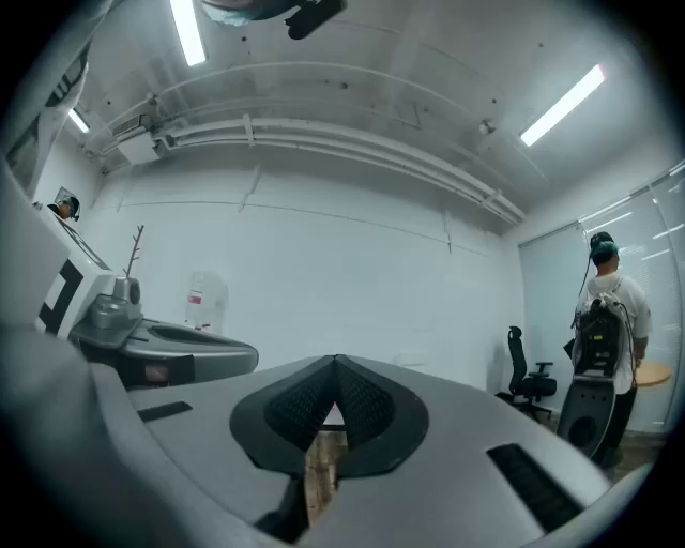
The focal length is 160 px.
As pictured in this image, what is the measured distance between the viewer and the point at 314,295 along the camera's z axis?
4.429ft

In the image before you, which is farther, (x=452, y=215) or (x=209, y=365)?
(x=452, y=215)

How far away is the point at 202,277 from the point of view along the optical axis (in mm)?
1013

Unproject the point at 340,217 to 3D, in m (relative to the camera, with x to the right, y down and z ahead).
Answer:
(-0.006, -0.563, 1.559)

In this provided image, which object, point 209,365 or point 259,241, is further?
point 259,241

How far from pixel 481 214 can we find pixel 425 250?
5.133ft

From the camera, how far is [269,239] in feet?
4.55

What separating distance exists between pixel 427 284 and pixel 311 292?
1175 mm

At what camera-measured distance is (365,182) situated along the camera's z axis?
1.73 m

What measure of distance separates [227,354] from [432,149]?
7.689ft

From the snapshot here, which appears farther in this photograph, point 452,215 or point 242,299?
point 452,215

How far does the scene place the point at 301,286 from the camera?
1.35 m

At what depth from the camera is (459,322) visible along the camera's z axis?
154.9 cm

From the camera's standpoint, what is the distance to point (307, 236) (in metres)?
1.46

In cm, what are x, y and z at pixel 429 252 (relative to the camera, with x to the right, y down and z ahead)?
(98.8, -24.8, 166.8)

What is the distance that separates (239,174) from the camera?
57.54 inches

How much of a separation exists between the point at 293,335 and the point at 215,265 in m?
0.94

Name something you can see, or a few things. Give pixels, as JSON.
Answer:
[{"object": "office chair", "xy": [528, 378]}]
